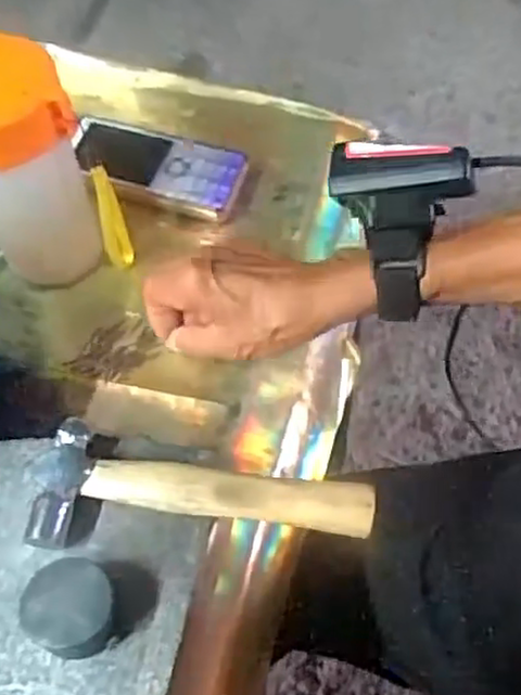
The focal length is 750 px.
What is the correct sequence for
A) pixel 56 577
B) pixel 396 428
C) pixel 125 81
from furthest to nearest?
1. pixel 396 428
2. pixel 125 81
3. pixel 56 577

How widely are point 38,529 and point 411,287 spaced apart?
0.703 ft

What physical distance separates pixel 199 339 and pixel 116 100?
9.29 inches

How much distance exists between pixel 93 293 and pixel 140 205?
72 millimetres

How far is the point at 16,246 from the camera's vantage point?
46.7 cm

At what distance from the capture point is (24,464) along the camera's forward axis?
359mm

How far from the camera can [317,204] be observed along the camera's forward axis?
515mm

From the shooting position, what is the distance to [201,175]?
51.8cm

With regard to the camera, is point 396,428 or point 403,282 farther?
point 396,428

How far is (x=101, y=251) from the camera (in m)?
0.484

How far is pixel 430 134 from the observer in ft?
4.441

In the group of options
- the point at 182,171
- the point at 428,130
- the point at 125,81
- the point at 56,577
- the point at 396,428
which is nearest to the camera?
the point at 56,577

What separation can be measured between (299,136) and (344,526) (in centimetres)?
32.3

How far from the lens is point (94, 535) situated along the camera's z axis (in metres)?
0.339

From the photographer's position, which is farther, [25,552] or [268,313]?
[268,313]

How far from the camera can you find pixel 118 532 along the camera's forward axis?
0.339 meters

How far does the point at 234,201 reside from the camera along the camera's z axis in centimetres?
51.4

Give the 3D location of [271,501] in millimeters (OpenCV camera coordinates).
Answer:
(5, 69, 331)

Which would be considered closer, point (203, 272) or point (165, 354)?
point (203, 272)

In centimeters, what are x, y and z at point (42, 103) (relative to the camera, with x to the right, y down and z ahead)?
(-10.5, -11.7, 38.9)

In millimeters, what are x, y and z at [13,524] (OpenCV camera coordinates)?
(-111, 80, 340)

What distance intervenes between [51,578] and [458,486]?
262mm

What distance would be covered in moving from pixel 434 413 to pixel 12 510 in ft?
2.532
